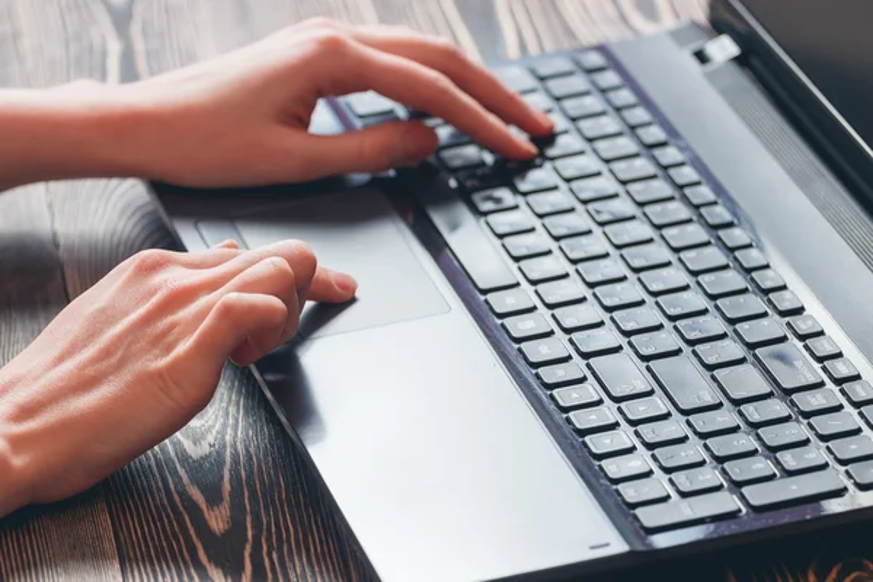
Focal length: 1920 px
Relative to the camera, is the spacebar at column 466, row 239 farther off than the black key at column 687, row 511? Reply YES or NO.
YES
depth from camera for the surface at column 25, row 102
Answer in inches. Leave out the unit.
32.2
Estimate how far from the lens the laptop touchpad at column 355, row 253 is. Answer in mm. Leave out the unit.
775
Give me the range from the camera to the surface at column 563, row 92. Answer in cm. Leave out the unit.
86.3
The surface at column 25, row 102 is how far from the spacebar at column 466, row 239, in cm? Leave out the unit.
19.9
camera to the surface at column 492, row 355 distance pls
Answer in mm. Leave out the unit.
719
